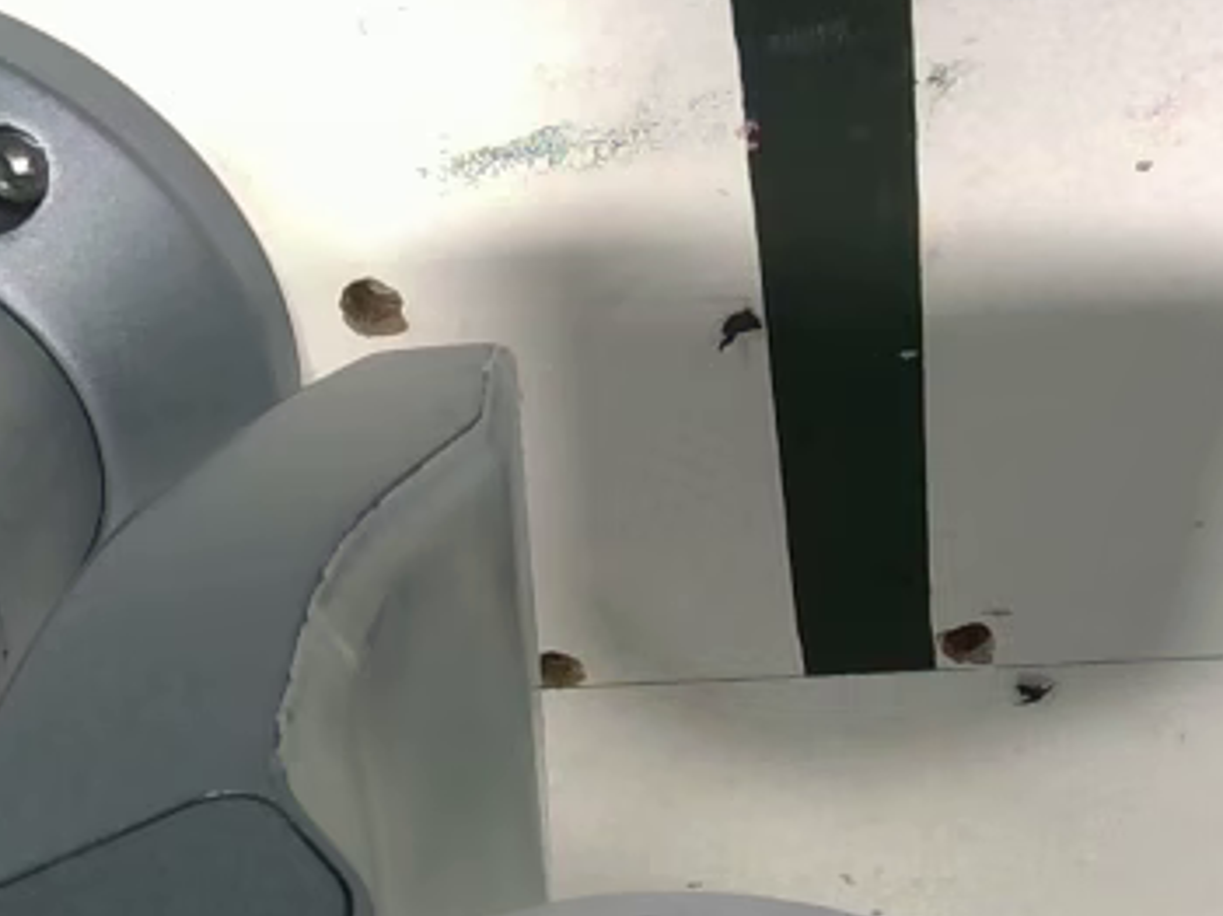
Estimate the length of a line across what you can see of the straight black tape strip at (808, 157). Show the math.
Actual size ≈ 2.0 cm
Opposite edges: (747, 160), (918, 152)
Size in pixels = √((918 − 747)² + (160 − 152)²) = 171 px
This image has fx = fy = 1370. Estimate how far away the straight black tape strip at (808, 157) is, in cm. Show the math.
Distance = focal length × actual size ÷ size in pixels = 1370 × 2.0 ÷ 171 = 16.0 cm
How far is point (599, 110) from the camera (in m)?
0.166
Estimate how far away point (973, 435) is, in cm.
18.7
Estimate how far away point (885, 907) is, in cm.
24.9
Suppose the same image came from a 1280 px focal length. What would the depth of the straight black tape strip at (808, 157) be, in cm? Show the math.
Distance = focal length × actual size ÷ size in pixels = 1280 × 2.0 ÷ 171 = 15.0 cm
